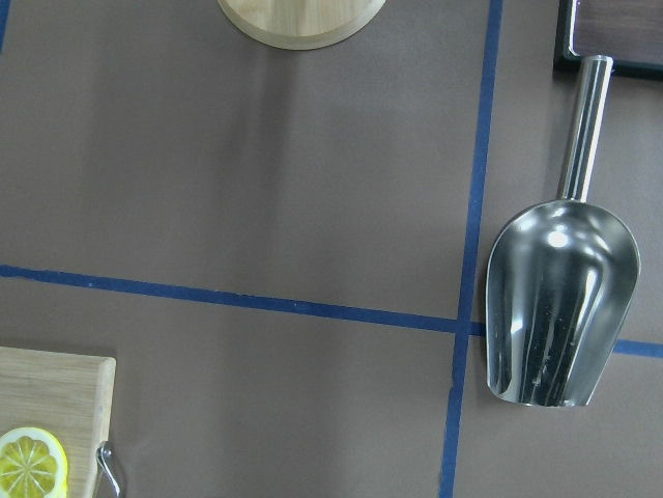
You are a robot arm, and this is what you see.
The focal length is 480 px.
(1) Depth comparison between pixel (593, 341) and pixel (481, 57): which is farther?
Solution: pixel (481, 57)
(2) From this vantage point, how far off is pixel (138, 449)? Report lengths in cm. Number only.
Solution: 36.6
(3) i need the depth for pixel (106, 348)
Report lengths in cm. Number only.
Solution: 37.3
(4) Compute the depth of pixel (520, 335) in camera coordinates. Report lengths in cm. Number only.
Solution: 33.1
(5) For this image, is pixel (341, 17) less than 20 centimeters away from the camera? (yes/no)
Solution: no
(6) What's the depth to pixel (419, 210)? Report lengths in cm. Number only.
Solution: 36.8
(7) Calculate the distance from pixel (419, 210) to pixel (341, 17). Report lengths in cm. Number only.
Solution: 16.1
